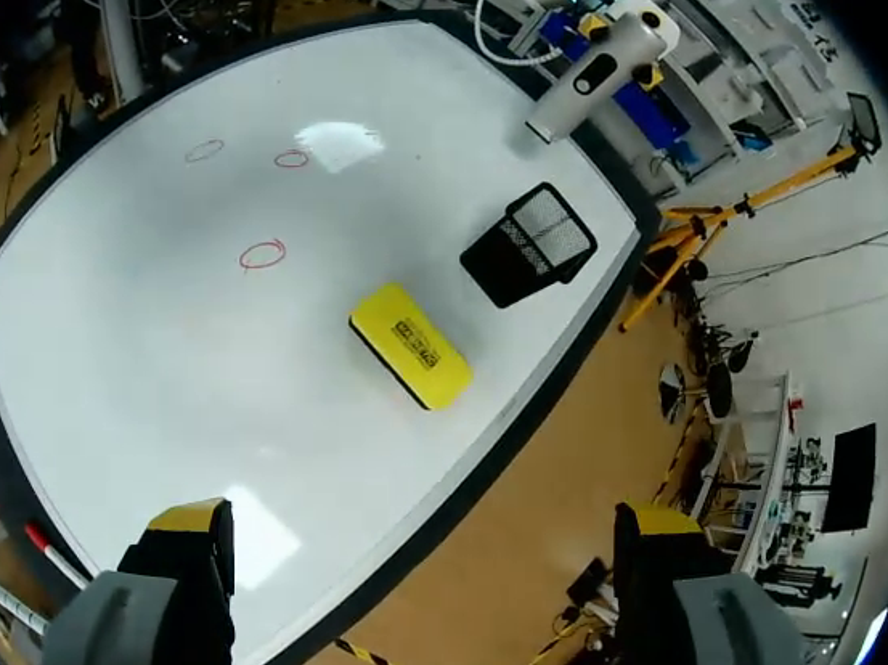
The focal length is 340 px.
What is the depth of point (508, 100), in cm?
41.8
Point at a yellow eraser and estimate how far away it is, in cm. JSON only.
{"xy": [389, 322], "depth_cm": 27.2}
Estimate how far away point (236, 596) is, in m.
0.213
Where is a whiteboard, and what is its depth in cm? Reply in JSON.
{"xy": [175, 360], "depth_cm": 23.1}
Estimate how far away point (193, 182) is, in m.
0.249
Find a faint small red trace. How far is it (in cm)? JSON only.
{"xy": [267, 252], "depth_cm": 27.1}
